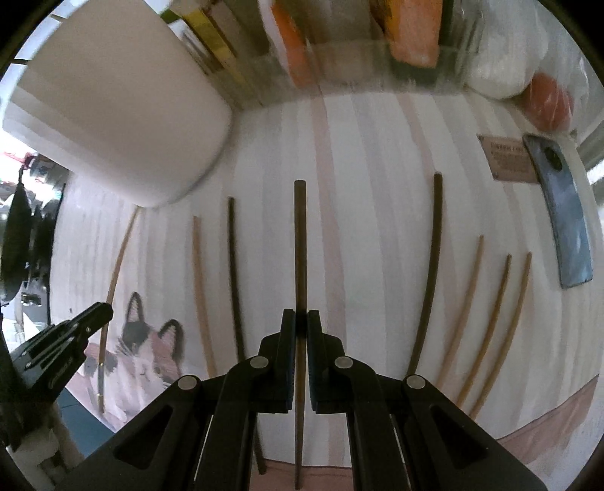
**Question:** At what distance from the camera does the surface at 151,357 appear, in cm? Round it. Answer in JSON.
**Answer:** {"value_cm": 21}

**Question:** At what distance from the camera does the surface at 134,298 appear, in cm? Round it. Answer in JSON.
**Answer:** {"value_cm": 23}

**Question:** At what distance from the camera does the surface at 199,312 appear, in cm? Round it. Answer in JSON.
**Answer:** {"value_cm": 20}

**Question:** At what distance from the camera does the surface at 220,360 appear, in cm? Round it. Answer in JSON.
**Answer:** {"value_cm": 19}

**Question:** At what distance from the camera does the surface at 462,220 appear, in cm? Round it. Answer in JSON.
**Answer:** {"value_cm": 16}

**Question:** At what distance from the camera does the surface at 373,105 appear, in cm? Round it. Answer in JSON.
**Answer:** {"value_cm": 19}

